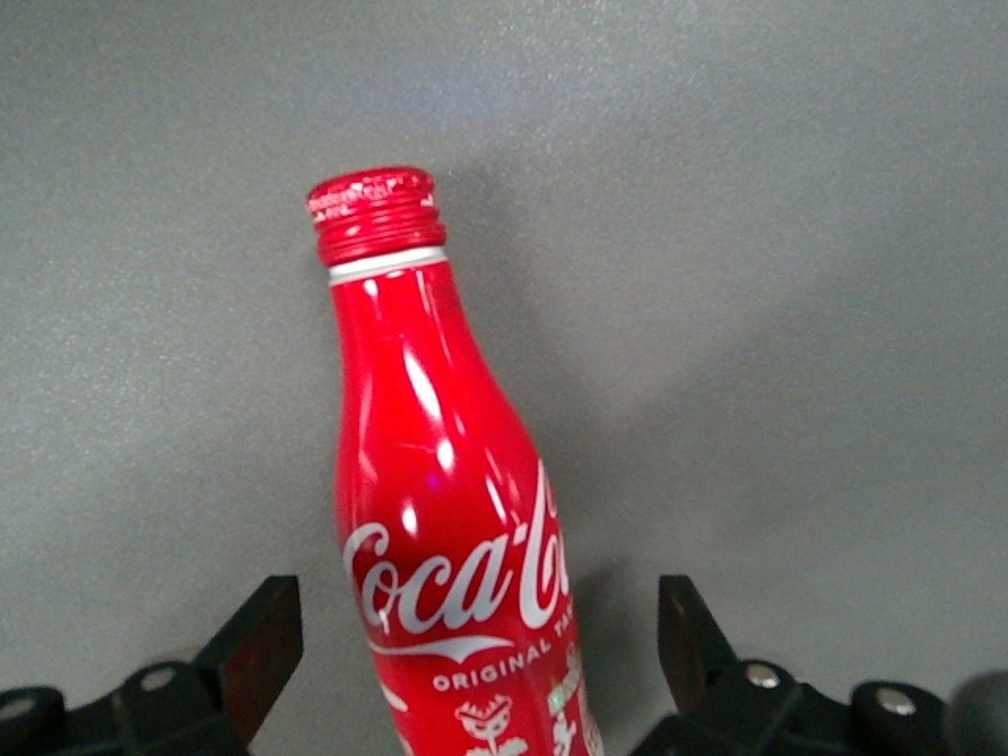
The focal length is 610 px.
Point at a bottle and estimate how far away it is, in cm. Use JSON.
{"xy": [457, 567], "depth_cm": 12.2}
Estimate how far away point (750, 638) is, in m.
0.189
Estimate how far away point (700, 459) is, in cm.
17.9
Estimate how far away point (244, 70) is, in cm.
15.3
